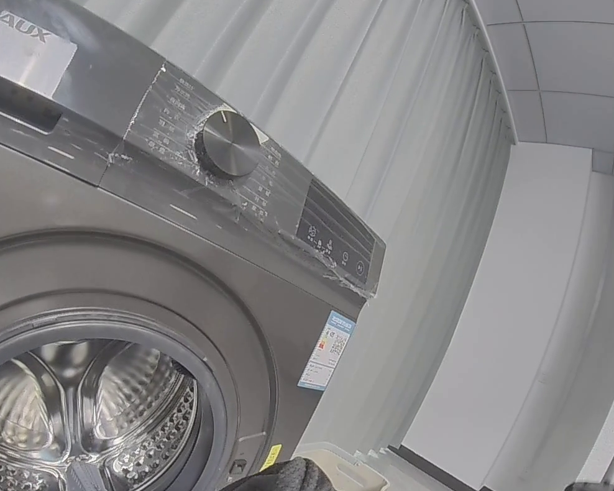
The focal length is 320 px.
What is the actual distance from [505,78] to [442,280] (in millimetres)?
1752

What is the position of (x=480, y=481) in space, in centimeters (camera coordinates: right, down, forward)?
(131.8, 159.0, 178.0)

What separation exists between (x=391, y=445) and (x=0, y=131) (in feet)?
8.520

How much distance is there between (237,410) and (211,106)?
1.092 ft

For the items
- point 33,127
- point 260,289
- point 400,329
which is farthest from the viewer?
point 400,329

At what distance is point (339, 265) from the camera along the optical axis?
1.329ft

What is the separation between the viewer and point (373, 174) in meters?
1.353

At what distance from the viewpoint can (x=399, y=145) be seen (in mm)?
1463

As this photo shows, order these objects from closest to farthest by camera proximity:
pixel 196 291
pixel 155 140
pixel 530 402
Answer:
pixel 155 140 → pixel 196 291 → pixel 530 402

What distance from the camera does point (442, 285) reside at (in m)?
2.039

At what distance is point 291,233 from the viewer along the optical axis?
1.132 feet

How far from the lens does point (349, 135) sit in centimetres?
122.8

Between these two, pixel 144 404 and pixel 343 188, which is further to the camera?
pixel 343 188

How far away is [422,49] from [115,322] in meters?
1.849

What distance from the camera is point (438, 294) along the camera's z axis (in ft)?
6.603

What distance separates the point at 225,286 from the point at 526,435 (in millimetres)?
2646

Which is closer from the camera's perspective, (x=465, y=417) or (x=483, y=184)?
(x=465, y=417)

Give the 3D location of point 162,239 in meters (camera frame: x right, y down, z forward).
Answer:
(-0.121, -0.009, 0.259)

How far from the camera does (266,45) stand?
0.942 m

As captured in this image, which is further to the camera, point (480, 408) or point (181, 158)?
point (480, 408)

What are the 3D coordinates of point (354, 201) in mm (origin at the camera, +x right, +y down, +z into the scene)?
(185, -176, 1293)

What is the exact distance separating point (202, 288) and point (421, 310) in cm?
180.7

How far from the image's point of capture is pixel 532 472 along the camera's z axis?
1726 mm
